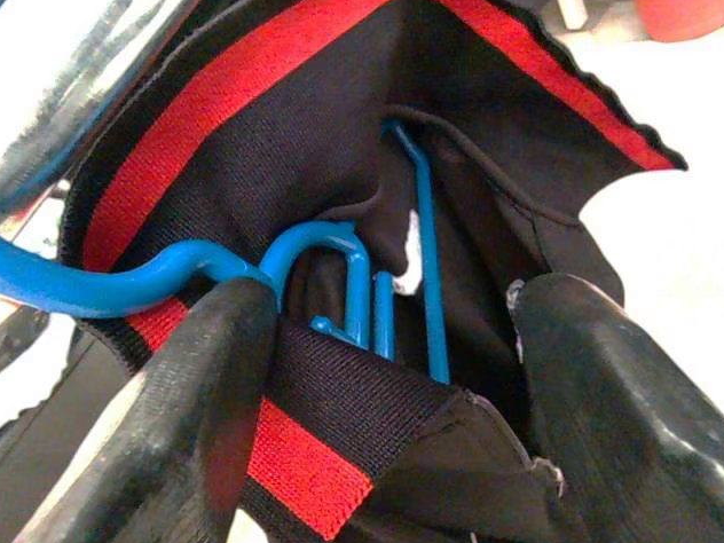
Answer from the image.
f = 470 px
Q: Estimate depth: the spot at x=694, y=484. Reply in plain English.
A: Looks like 5.1cm.
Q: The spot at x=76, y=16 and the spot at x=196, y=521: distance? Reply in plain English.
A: Straight line: 8.3cm.
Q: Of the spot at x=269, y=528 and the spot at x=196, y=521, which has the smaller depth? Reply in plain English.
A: The spot at x=196, y=521 is closer to the camera.
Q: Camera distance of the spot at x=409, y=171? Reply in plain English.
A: About 18.0cm from the camera.
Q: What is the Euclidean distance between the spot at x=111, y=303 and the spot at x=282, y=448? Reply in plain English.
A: I get 4.2cm.
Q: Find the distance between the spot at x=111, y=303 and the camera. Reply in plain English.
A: About 8.3cm.
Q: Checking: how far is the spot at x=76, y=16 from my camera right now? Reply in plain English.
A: 7.9cm from the camera.
